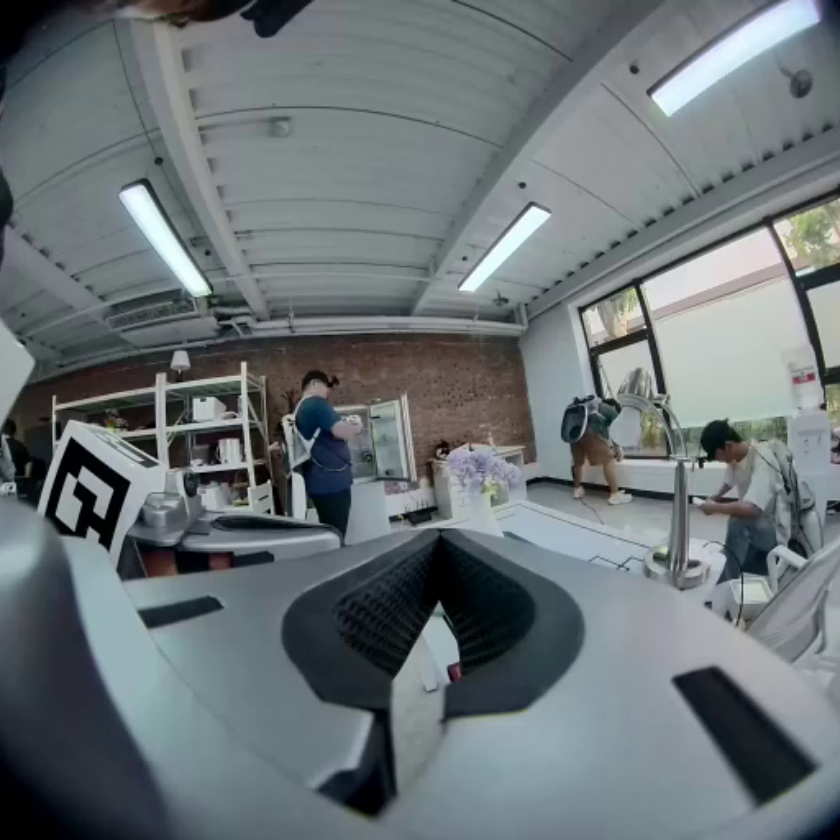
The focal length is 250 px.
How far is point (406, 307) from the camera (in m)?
3.376
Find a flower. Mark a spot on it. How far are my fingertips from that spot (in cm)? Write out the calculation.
Where the fingertips would meet: at (432, 529), depth ≈ 10.7 cm
Flower: at (479, 471), depth ≈ 52.5 cm
Forward = object depth - fingertip depth = 52.5 - 10.7 = 41.8 cm
Right of the fingertips ≈ 7.7 cm
Down from the fingertips ≈ 7.4 cm
Total distance = √(forward² + right² + down²) = √(41.8² + 7.7² + 7.4²) = 43.1 cm
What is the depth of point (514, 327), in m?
3.579
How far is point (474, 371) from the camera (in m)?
3.726
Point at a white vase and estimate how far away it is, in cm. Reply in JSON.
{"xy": [479, 512], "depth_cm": 55.5}
